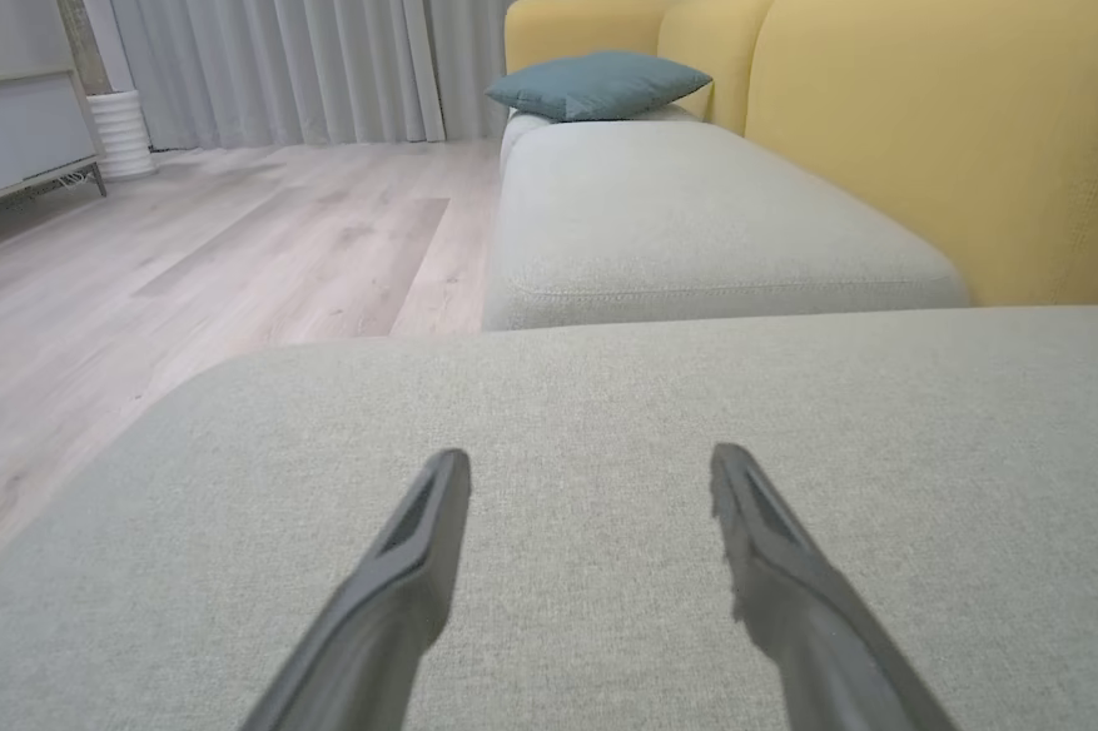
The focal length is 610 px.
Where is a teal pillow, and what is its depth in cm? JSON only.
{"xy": [612, 83], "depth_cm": 160.1}
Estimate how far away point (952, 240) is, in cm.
77.8
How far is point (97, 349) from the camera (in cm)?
130.1
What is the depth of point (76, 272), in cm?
171.5
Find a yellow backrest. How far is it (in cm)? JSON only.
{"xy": [1084, 99], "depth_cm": 58.1}
